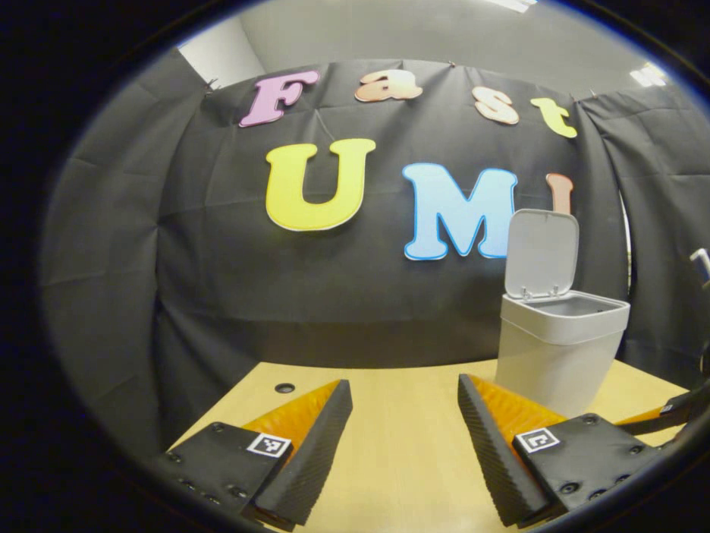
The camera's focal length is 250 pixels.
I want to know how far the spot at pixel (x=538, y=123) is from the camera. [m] ~0.680 meters.
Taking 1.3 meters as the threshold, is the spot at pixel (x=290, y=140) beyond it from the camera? No.
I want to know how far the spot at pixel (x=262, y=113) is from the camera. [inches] ~30.1 inches.
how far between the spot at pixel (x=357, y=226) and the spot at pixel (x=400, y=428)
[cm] ~63.5 centimeters.
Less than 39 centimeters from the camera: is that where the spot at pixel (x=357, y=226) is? No.
